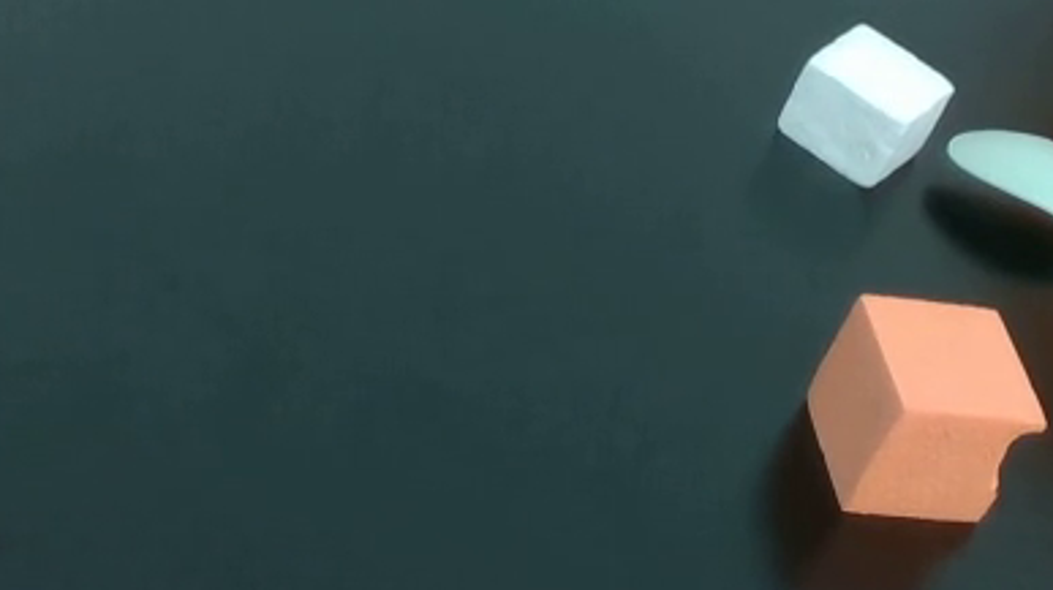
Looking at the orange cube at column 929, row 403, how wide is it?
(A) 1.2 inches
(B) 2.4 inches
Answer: (B)
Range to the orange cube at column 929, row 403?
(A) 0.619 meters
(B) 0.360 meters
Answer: (B)
